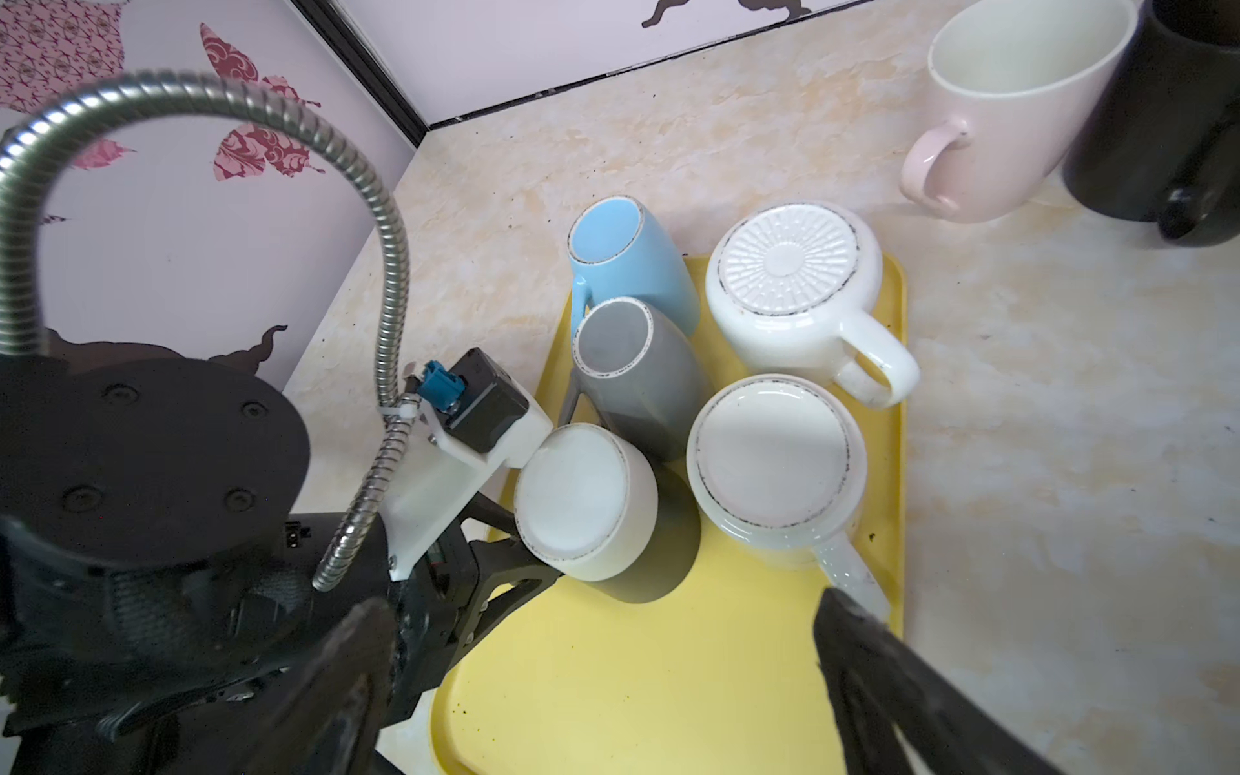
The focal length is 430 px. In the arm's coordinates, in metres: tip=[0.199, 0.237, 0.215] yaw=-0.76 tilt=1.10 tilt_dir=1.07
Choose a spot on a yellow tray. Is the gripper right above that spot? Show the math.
Yellow tray: at (670, 685)
Going straight down, the gripper lands at: (756, 645)
Offset right in the image ≈ -0.053 m
Offset up in the image ≈ -0.018 m
Image right, in the arm's axes = (cos(yaw), sin(yaw)) = (cos(-0.76), sin(-0.76)) = (0.725, -0.689)
Image up, in the arm's axes = (-sin(yaw), cos(yaw)) = (0.689, 0.725)
Move = offset right * image right + offset up * image up = -0.053 * (0.725, -0.689) + (-0.018) * (0.689, 0.725) = (-0.051, 0.023) m
New position = tip + move = (0.199, 0.237) + (-0.051, 0.023) = (0.148, 0.260) m
Length of the move = sqrt((-0.051)^2 + 0.023^2) = 0.056 m
Lined up (within 0.02 m)? 0.056 >= 0.02, so no
